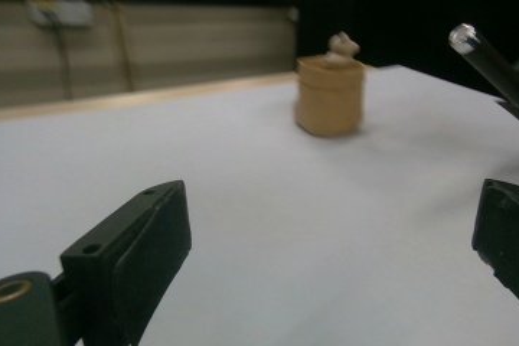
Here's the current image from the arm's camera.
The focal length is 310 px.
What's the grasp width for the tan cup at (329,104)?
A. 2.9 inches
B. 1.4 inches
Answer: A.
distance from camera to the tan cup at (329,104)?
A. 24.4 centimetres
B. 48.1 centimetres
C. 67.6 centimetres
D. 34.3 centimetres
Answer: D.
